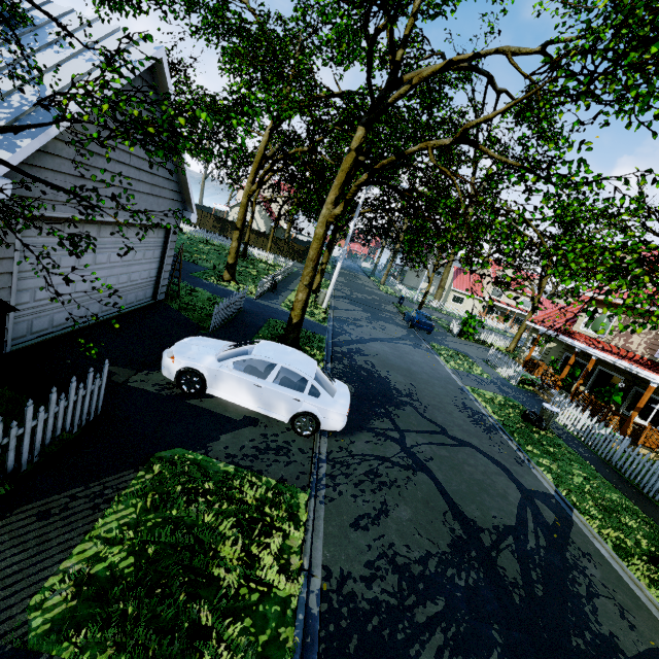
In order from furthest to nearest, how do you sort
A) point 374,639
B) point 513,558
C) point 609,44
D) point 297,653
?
point 513,558 → point 609,44 → point 374,639 → point 297,653

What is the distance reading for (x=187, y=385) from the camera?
24.2 feet

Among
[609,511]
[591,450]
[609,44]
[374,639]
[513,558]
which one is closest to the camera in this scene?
[374,639]

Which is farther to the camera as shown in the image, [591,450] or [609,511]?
[591,450]

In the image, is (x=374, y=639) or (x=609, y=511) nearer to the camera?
(x=374, y=639)

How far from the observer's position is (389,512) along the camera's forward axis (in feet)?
20.8

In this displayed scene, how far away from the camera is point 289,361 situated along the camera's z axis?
7.66 metres

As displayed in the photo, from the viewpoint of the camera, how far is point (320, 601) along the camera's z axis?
4406 millimetres

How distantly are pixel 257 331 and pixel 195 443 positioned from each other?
7.22m

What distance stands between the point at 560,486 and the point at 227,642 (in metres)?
9.78

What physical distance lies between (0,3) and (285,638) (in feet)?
37.0

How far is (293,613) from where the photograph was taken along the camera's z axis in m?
4.16

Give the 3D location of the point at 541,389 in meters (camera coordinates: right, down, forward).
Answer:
(12.04, 3.43, 18.75)

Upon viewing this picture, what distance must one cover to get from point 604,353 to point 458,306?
38.7 m

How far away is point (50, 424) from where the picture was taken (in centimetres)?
481

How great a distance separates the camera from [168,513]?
4504 millimetres

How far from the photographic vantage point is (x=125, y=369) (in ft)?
24.2

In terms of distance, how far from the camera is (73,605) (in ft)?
11.2

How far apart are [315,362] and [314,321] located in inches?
368

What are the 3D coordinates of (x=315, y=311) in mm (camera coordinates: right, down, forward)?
(-834, -1081, 19766)

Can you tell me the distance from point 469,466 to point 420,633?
5.20 m

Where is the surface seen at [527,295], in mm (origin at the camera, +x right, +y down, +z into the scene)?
(31018, -5398, 51562)

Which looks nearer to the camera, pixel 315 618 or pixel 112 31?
pixel 315 618
